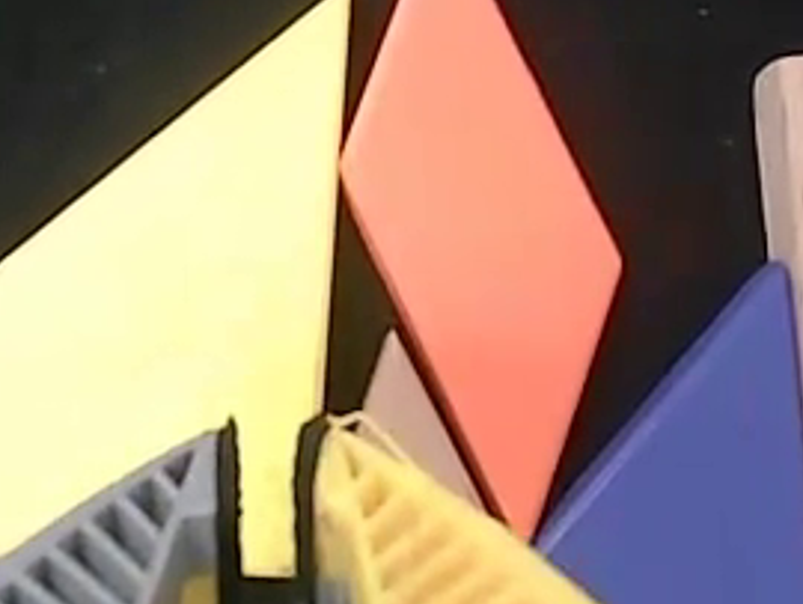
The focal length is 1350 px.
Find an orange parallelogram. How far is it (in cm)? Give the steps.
Pixel: (480, 221)
Opposite edges: (380, 271), (580, 173)
Size in the image = sqrt((580 - 380)^2 + (271 - 173)^2) = 223 px
True size: about 2.7 cm
Depth = focal length * true size / size in the image = 1350 * 2.7 / 223 = 16.3 cm
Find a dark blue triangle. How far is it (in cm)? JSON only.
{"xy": [712, 519], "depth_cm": 15.1}
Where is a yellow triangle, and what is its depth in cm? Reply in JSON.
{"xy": [117, 340], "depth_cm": 15.4}
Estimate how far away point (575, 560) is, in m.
0.150
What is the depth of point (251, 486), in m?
0.151
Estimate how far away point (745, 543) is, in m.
0.151
